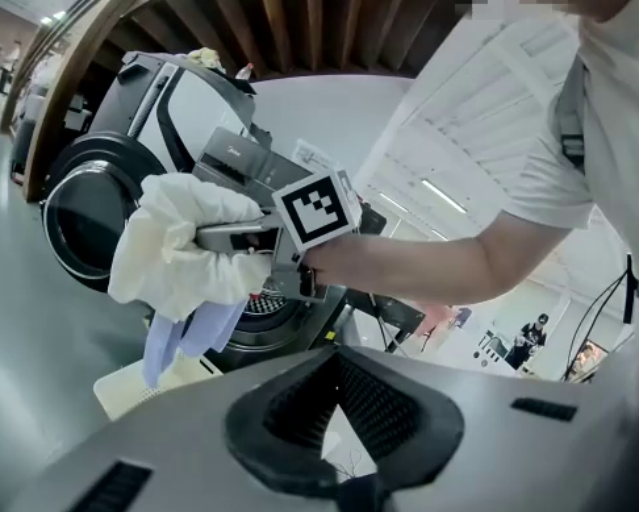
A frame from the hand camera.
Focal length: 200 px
- Estimate depth: the spot at pixel x=224, y=90.
A. 207.9 centimeters
B. 33.8 centimeters
C. 113.5 centimeters
D. 61.9 centimeters
- D. 61.9 centimeters
- farther from camera: the spot at pixel x=146, y=241 than the spot at pixel x=396, y=319?
A. No
B. Yes
- A. No
- Which is the more faraway one, the spot at pixel x=271, y=159 or the spot at pixel x=322, y=224?
A. the spot at pixel x=271, y=159
B. the spot at pixel x=322, y=224
- A. the spot at pixel x=271, y=159
- How distant is the spot at pixel x=322, y=224 from the spot at pixel x=201, y=204?
A. 14.5 centimeters
B. 7.9 centimeters
- A. 14.5 centimeters
- Could you estimate how far the spot at pixel x=201, y=204 is from the camera?
A. 81.3 centimeters
B. 41.3 centimeters
C. 21.0 centimeters
- C. 21.0 centimeters
- Depth estimate for the spot at pixel x=446, y=92, please.
A. 89.3 centimeters
B. 150.1 centimeters
C. 53.2 centimeters
- B. 150.1 centimeters
